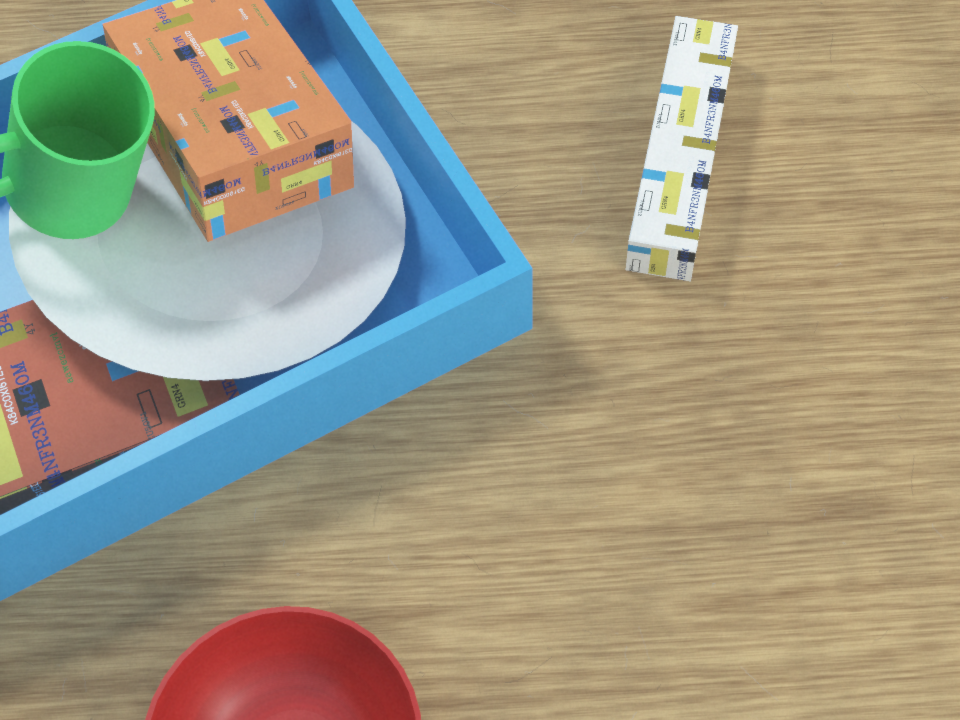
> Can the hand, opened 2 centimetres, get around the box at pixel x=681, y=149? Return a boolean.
false
